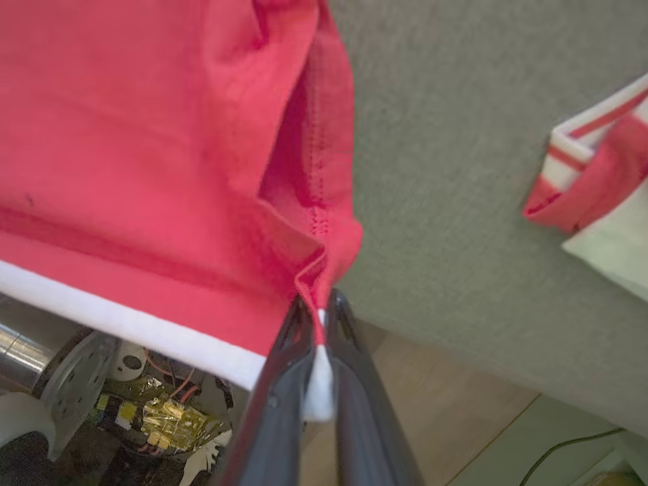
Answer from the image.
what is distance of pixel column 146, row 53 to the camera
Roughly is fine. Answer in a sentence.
Pixel column 146, row 53 sits about 11 centimetres away.

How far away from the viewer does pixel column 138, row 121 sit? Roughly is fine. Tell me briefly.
12 centimetres.

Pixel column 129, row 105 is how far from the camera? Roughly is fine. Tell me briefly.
Estimated at 12 centimetres.

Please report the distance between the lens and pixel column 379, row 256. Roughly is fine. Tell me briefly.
Estimated at 16 centimetres.

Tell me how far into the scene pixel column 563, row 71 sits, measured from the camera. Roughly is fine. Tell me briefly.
11 centimetres, roughly.

